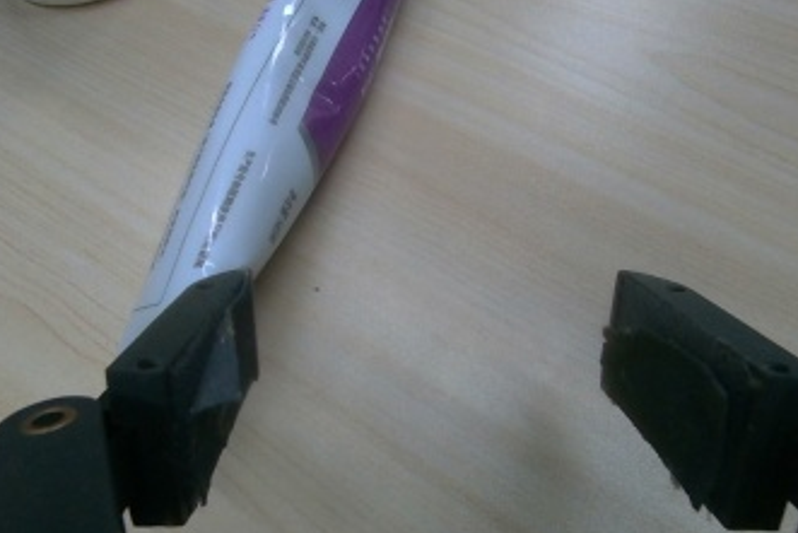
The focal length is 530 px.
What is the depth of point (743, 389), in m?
0.064
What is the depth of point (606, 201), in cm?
15.3
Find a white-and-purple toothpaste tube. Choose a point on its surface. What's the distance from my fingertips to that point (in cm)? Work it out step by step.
Where the fingertips would meet: at (423, 295), depth ≈ 11.2 cm
White-and-purple toothpaste tube: at (295, 90), depth ≈ 14.0 cm
Ahead = object depth - fingertip depth = 14.0 - 11.2 = 2.8 cm
Right of the fingertips ≈ -3.2 cm
Down from the fingertips ≈ -5.3 cm
Distance = sqrt(ahead^2 + right^2 + down^2) = sqrt(2.8^2 + (-3.2)^2 + (-5.3)^2) = 6.8 cm
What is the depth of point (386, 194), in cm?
15.7
